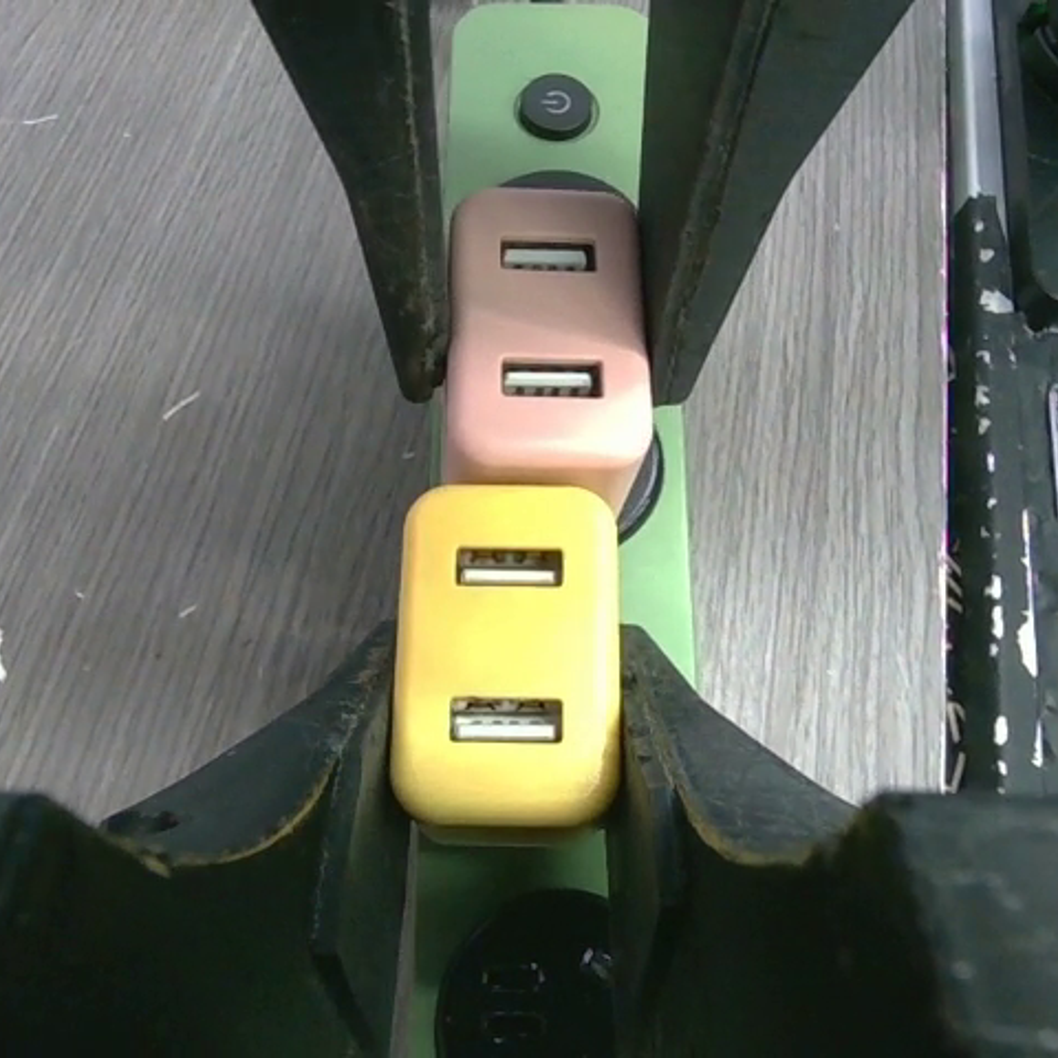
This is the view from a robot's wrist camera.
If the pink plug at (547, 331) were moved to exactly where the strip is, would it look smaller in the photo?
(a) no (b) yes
(b)

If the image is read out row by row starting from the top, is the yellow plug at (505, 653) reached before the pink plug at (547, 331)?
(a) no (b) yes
(a)

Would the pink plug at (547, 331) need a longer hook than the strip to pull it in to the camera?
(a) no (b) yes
(a)

